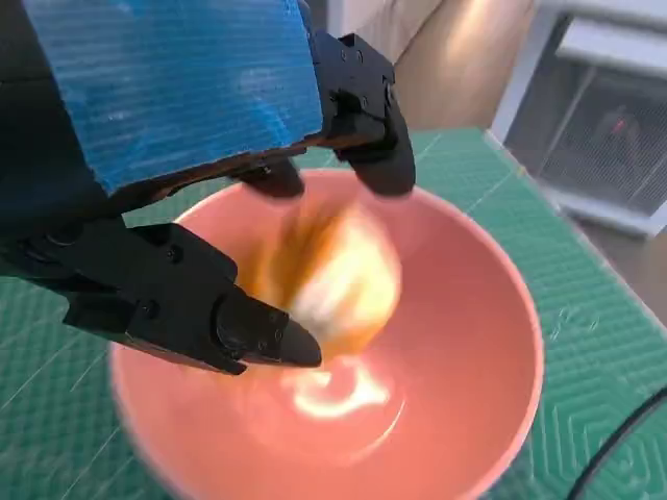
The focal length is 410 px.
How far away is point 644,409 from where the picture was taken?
25.0 cm

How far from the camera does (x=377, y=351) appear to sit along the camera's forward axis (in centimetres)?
26.4

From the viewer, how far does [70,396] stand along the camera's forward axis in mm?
252

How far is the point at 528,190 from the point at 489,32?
1.426 meters

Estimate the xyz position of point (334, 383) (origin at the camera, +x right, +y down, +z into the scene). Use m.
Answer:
(0.001, 0.081, 0.252)

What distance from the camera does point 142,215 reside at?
359 millimetres

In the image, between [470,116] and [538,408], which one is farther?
[470,116]

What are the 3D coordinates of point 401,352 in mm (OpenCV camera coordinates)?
(44, 64, 259)

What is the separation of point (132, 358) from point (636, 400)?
0.316m

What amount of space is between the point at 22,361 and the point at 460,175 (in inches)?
16.07

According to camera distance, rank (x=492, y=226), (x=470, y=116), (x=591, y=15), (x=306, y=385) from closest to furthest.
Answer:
(x=306, y=385) < (x=492, y=226) < (x=591, y=15) < (x=470, y=116)

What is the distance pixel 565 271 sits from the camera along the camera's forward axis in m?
0.352

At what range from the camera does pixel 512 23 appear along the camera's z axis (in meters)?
1.531

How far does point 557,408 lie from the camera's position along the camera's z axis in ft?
0.882

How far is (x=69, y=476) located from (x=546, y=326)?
329 millimetres

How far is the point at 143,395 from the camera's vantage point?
0.170m

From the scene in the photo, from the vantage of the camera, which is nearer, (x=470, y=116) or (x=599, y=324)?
(x=599, y=324)

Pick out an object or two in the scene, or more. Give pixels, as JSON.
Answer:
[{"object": "bread", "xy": [334, 277]}]
